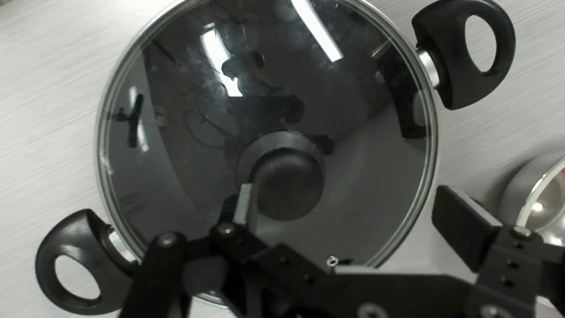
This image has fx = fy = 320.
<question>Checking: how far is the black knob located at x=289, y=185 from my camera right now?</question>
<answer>7.3 in.</answer>
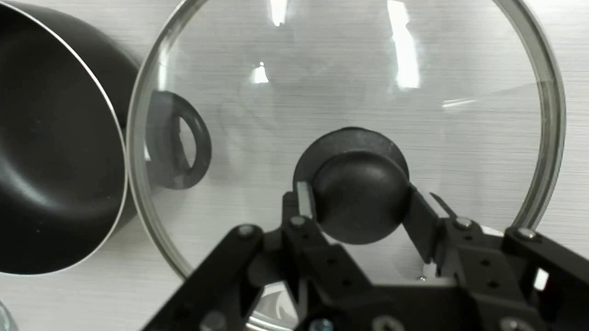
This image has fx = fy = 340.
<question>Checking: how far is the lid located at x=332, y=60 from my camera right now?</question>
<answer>13.3 in.</answer>
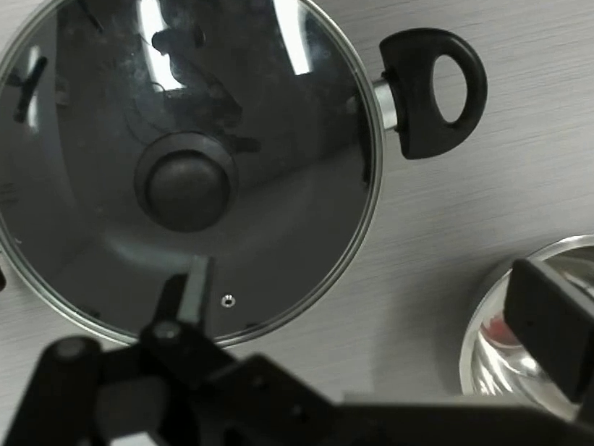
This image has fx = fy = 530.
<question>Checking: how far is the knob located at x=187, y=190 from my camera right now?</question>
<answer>10.6 in.</answer>
